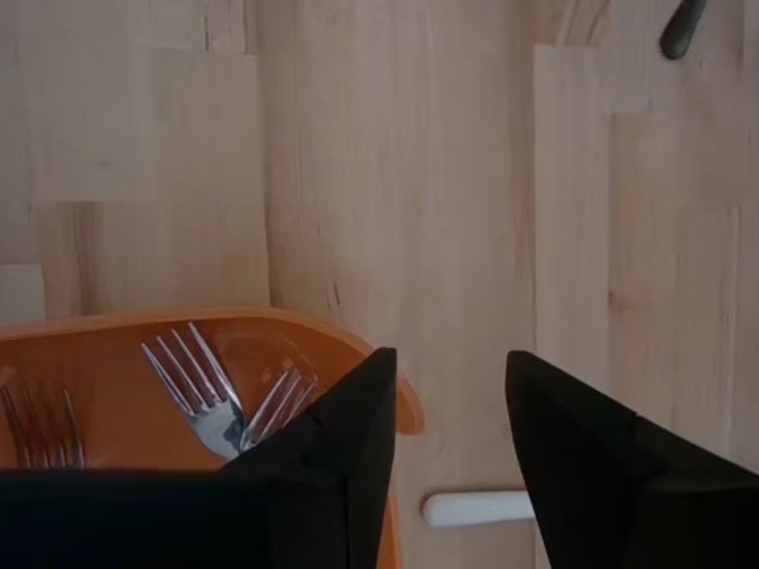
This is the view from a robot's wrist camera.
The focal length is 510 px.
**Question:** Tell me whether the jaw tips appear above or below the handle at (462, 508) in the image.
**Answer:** above

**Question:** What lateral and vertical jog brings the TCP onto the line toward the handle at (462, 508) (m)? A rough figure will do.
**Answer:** right 0.02 meters / down 0.15 meters

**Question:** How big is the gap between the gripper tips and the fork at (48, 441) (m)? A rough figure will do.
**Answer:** 0.20 meters

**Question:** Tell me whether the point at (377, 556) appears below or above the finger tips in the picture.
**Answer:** below

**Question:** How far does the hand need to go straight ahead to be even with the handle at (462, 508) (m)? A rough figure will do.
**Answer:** 0.12 meters

